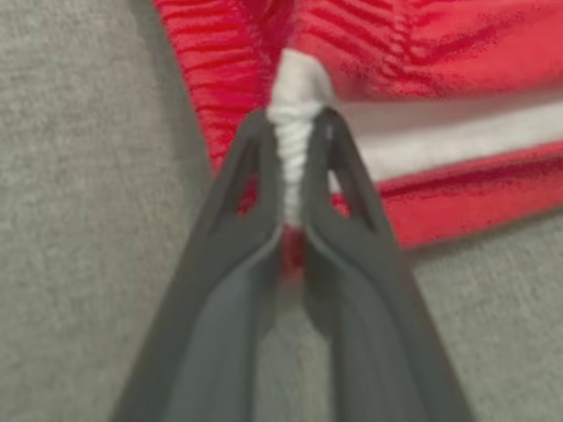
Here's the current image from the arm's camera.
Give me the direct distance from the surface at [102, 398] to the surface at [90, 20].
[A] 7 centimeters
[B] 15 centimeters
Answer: A
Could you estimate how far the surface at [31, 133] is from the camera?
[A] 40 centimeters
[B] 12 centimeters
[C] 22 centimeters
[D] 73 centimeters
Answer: B
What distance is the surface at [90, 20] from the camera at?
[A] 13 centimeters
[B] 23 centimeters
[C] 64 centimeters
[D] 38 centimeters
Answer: A
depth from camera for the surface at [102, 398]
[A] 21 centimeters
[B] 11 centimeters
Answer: B
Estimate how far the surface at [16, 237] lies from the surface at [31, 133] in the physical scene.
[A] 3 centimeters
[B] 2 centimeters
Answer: B
